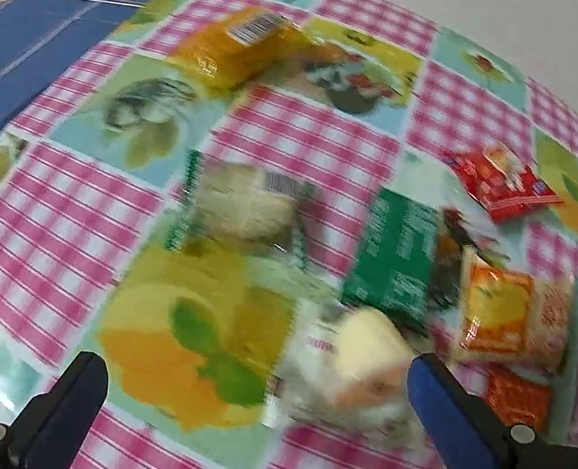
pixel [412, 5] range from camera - 0.343 metres
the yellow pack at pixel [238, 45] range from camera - 0.235 metres
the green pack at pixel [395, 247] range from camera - 0.192 metres
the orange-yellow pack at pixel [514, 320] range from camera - 0.175 metres
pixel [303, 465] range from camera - 0.156 metres
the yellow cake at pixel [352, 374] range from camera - 0.132 metres
